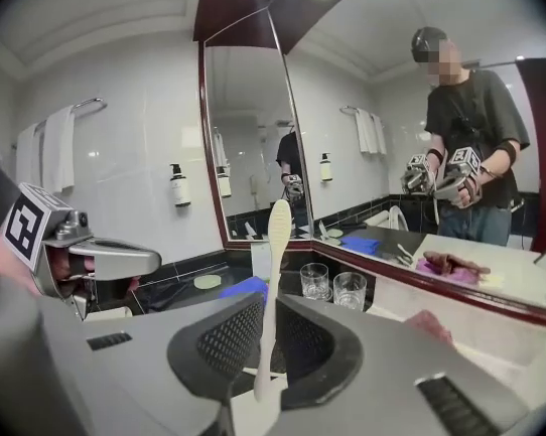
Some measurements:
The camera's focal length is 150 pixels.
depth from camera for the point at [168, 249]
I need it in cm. ~55.4 centimeters
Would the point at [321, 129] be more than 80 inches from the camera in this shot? no
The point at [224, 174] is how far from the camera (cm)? ~71.6 centimeters
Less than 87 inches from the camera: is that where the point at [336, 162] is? yes
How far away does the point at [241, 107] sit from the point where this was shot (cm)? ~62.9 centimeters
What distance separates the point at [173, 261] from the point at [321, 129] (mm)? ~1087 millimeters
